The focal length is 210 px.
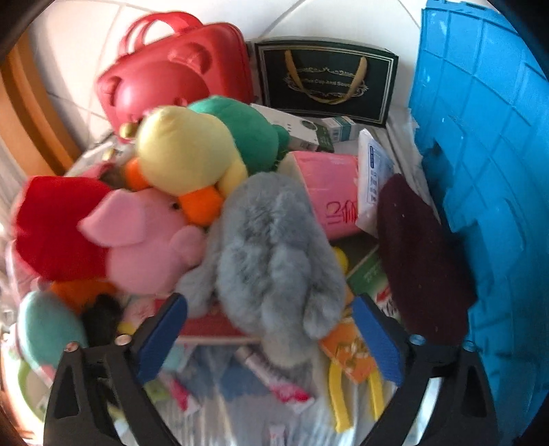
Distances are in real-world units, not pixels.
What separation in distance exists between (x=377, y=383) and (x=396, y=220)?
156 mm

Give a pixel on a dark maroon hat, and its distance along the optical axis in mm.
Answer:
(419, 257), 151 mm

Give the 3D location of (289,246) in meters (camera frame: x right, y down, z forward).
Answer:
(0.012, 0.008, 0.128)

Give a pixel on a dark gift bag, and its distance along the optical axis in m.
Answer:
(326, 82), 0.324 m

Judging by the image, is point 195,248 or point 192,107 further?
point 192,107

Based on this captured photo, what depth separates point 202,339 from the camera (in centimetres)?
15.1

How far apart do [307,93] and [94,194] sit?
40.0 cm

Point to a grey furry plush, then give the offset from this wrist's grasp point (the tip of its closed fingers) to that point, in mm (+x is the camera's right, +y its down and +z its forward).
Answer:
[271, 254], offset (0, -24, -3)

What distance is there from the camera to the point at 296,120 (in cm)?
30.2

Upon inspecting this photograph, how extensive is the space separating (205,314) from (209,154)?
0.397ft

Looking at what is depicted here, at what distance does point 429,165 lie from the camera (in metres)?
0.228

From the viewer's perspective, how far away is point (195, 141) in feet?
0.428

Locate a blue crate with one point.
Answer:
(487,172)

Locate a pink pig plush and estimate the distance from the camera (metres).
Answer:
(151,237), 0.139 metres

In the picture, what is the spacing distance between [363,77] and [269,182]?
34.3cm

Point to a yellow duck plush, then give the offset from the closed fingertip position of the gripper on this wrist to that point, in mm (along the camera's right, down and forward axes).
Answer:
[182, 151], offset (-61, -92, -2)

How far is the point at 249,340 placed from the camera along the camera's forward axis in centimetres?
16.0

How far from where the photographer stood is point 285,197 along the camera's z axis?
0.453ft

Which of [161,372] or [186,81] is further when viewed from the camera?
[186,81]

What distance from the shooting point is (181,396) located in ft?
0.529

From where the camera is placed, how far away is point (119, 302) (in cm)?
17.2

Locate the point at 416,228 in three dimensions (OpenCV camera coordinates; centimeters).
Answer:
(13.3, -0.5, 16.1)

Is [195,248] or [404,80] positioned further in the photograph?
[404,80]
